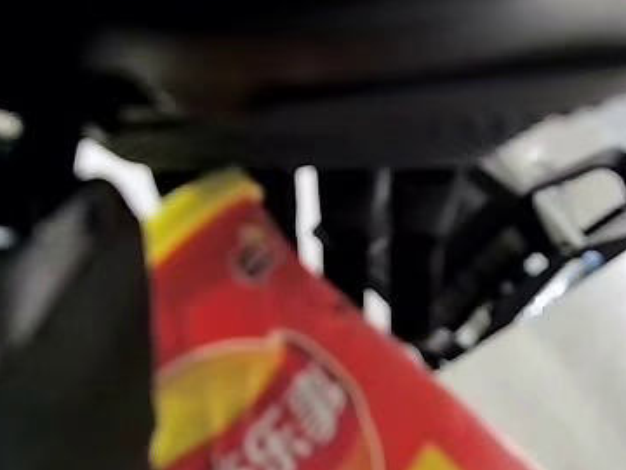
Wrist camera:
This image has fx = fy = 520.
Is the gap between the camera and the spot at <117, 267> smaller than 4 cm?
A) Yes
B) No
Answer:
B
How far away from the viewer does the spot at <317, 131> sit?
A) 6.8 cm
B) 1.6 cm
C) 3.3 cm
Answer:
A
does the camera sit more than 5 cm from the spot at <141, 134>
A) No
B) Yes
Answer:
B
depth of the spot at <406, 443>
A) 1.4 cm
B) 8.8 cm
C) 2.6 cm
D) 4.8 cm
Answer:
B
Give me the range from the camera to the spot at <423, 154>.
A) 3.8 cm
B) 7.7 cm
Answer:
B
